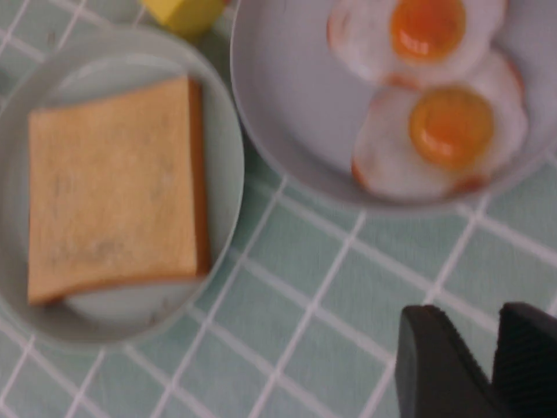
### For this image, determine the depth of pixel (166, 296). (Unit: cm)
~30.9 cm.

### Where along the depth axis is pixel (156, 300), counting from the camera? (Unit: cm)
~31.1 cm.

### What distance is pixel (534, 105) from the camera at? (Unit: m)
~0.268 m.

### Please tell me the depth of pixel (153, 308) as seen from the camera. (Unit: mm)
~310 mm.

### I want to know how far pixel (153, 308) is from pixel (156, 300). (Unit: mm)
~5 mm.

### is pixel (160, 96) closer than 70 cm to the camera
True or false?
True.

